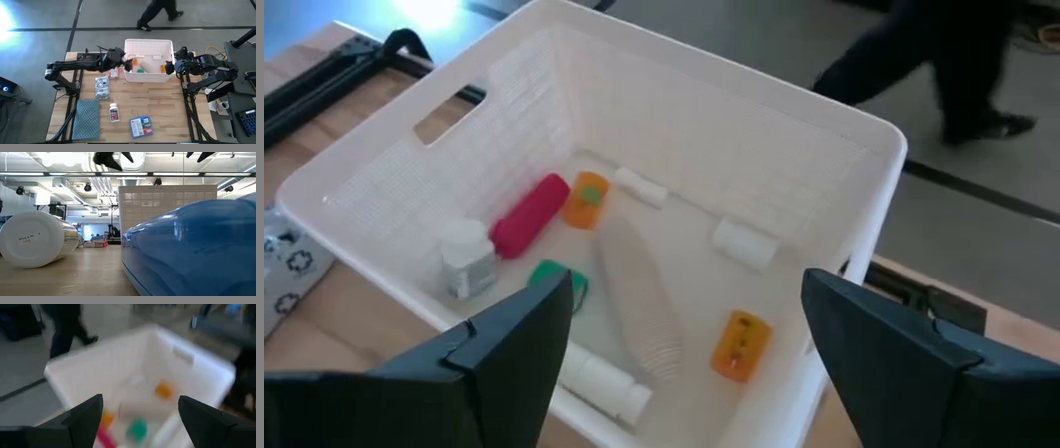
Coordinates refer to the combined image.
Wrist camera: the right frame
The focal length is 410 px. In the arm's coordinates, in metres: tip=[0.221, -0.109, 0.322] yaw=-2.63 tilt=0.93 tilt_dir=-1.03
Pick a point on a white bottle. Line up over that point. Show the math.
White bottle: pixel (467, 259)
Spot straight below the gripper: (687, 426)
Error right in the image ≈ -0.220 m
Error up in the image ≈ 0.148 m
Image right, in the arm's axes = (cos(yaw), sin(yaw)) = (cos(-2.63), sin(-2.63)) = (-0.872, -0.490)
Image up, in the arm's axes = (-sin(yaw), cos(yaw)) = (0.490, -0.872)
Move = error right × image right + error up × image up = -0.220 × (-0.872, -0.490) + 0.148 × (0.490, -0.872) = (0.264, -0.021) m
New position = tip + move = (0.221, -0.109) + (0.264, -0.021) = (0.485, -0.130) m
Length of the move = √(0.264² + (-0.021)²) = 0.265 m
Already lined up (within 0.02 m)? 0.265 ≥ 0.02, so no
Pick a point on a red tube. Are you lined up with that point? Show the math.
Red tube: pixel (529, 213)
Spot straight below the gripper: (687, 426)
Error right in the image ≈ -0.177 m
Error up in the image ≈ 0.221 m
Image right, in the arm's axes = (cos(yaw), sin(yaw)) = (cos(-2.63), sin(-2.63)) = (-0.872, -0.490)
Image up, in the arm's axes = (-sin(yaw), cos(yaw)) = (0.490, -0.872)
Move = error right × image right + error up × image up = -0.177 × (-0.872, -0.490) + 0.221 × (0.490, -0.872) = (0.263, -0.106) m
New position = tip + move = (0.221, -0.109) + (0.263, -0.106) = (0.484, -0.215) m
Length of the move = √(0.263² + (-0.106)²) = 0.284 m
Lined up (within 0.02 m)? 0.284 ≥ 0.02, so no
